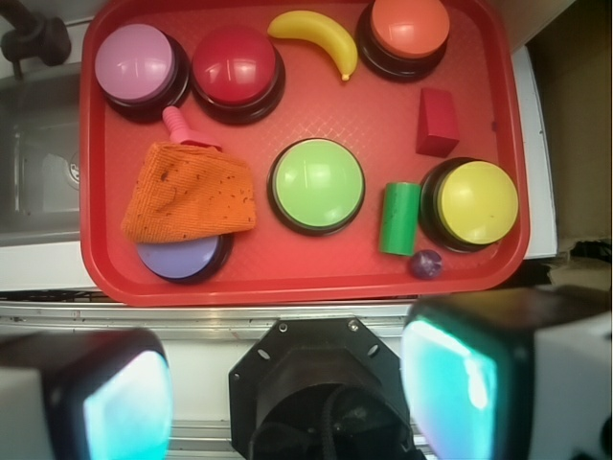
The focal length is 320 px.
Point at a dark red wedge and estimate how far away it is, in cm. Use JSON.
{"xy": [439, 122], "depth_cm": 27.3}
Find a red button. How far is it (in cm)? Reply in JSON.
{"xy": [236, 64], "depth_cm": 25.6}
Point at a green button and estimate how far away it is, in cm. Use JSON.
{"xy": [317, 184], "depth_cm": 26.6}
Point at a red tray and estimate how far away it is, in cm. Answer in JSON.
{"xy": [287, 284], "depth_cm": 28.7}
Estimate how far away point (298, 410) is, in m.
0.193
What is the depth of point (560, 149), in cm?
29.3
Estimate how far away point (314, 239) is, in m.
0.290
